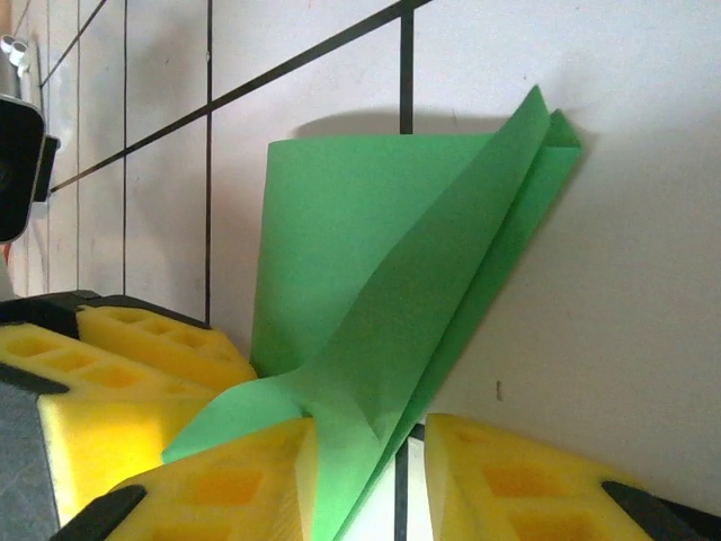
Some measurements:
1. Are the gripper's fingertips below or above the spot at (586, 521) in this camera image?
The gripper's fingertips appear above the spot at (586, 521) in the camera image.
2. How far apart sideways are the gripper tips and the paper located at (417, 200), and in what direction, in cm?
Looks like 1.0 centimeters right.
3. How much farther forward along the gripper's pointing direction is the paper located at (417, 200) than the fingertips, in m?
Looks like 0.027 meters.
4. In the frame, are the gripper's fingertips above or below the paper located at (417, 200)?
The gripper's fingertips appear below the paper located at (417, 200) in the frame.
